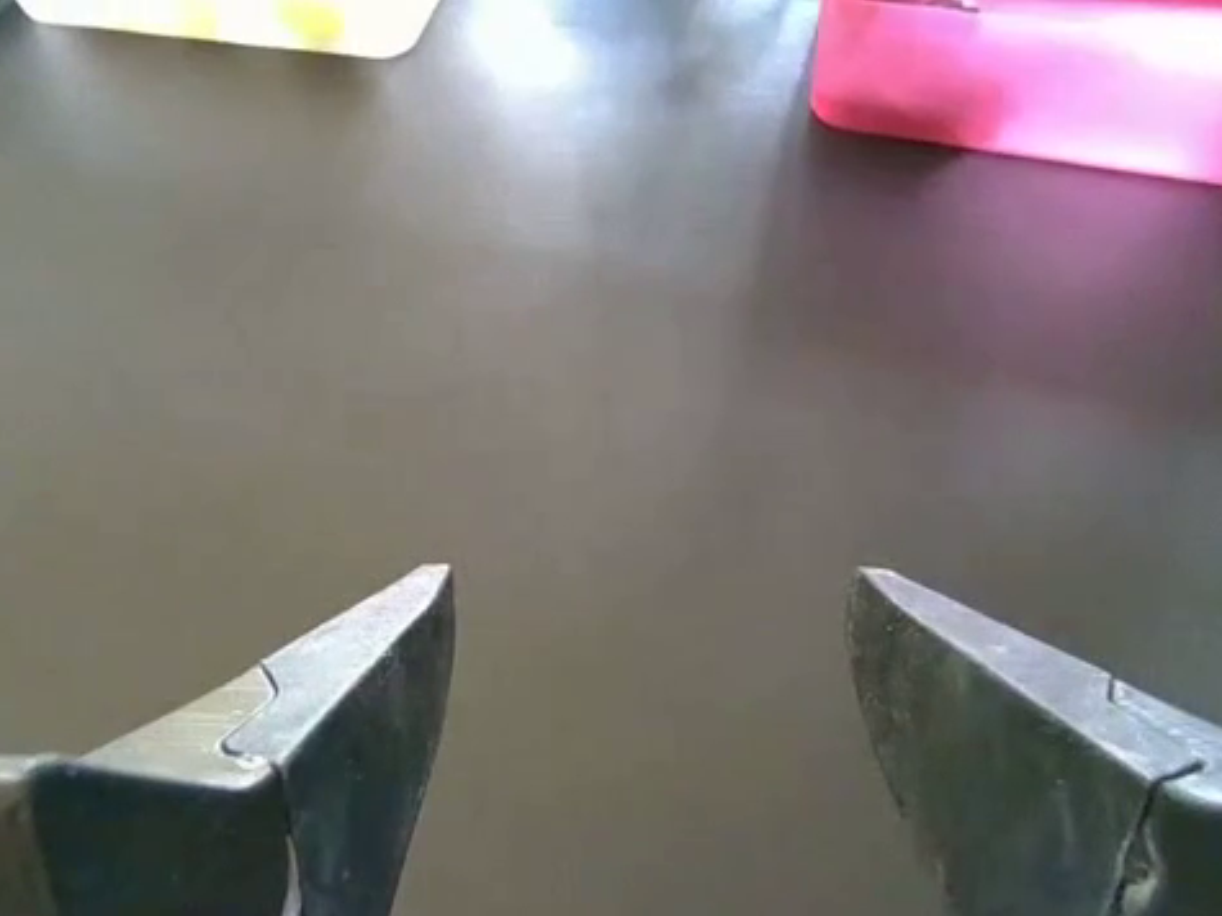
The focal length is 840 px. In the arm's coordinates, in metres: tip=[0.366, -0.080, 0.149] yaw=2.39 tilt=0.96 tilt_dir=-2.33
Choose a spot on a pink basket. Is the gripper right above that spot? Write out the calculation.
Pink basket: pixel (1200, 88)
Going straight down, the gripper lands at: (589, 856)
Offset right in the image ≈ 0.260 m
Offset up in the image ≈ 0.283 m
Image right, in the arm's axes = (cos(yaw), sin(yaw)) = (cos(2.39), sin(2.39)) = (-0.731, 0.683)
Image up, in the arm's axes = (-sin(yaw), cos(yaw)) = (-0.683, -0.731)
Move = offset right × image right + offset up × image up = 0.260 × (-0.731, 0.683) + 0.283 × (-0.683, -0.731) = (-0.383, -0.029) m
Target = tip + move = (0.366, -0.080) + (-0.383, -0.029) = (-0.017, -0.109) m
Length of the move = √((-0.383)² + (-0.029)²) = 0.384 m
Lined up (within 0.02 m)? 0.384 ≥ 0.02, so no
